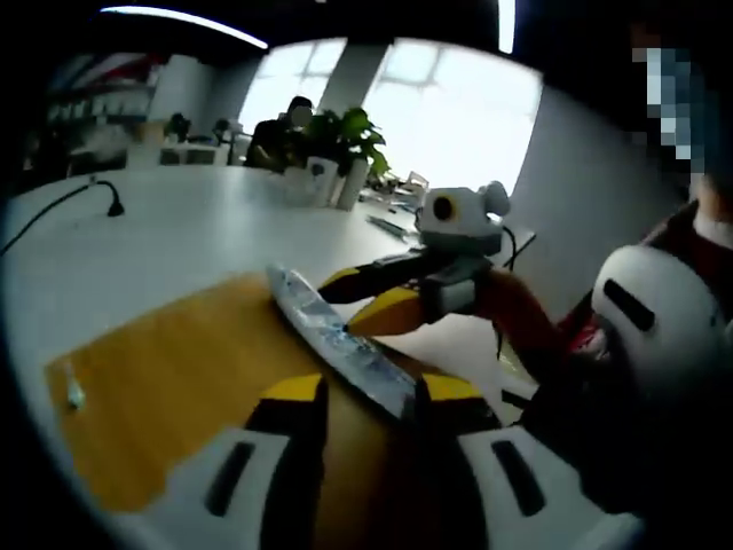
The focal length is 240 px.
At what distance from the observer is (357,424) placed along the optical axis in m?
0.109

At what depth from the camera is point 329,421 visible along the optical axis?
105mm

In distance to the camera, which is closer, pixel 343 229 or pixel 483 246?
pixel 483 246

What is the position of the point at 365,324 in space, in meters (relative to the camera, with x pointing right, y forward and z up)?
(-0.005, 0.137, -0.030)

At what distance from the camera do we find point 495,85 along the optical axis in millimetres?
1730

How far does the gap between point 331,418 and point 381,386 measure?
0.038 meters

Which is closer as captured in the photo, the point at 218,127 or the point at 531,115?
the point at 531,115

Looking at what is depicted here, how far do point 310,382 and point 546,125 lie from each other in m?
2.797

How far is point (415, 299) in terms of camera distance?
144 mm

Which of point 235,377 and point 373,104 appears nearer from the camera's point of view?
point 235,377

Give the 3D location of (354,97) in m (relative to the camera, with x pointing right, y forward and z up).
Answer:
(-0.238, 2.368, 2.142)

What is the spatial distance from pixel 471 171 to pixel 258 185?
6.850 feet

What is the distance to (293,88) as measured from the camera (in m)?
2.654

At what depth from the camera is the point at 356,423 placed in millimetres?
109

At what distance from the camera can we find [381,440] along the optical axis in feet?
0.337

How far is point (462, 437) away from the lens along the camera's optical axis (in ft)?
0.185

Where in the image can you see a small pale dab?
(71, 390)

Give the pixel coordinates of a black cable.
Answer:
(116, 209)

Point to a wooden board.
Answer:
(172, 390)

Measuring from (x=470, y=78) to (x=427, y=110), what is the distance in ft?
2.186
